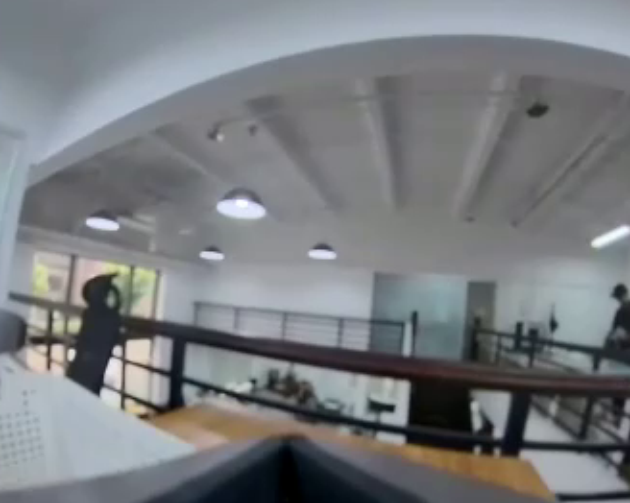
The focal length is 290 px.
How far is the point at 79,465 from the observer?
26.8 centimetres

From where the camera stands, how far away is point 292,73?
4.097 feet

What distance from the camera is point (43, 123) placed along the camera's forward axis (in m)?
1.958

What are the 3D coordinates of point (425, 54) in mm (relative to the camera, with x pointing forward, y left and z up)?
(1063, -451, 803)

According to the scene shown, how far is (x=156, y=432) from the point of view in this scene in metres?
0.243

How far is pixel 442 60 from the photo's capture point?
1.070m

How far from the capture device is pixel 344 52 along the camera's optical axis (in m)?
1.113

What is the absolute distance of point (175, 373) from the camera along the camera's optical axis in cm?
106.9

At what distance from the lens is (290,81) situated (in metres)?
1.298

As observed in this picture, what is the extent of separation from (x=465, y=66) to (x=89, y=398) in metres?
1.557

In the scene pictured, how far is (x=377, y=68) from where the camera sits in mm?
1171

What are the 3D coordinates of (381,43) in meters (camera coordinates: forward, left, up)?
(1.043, -0.270, 0.826)

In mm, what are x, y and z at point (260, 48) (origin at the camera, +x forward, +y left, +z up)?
(1226, 233, 952)
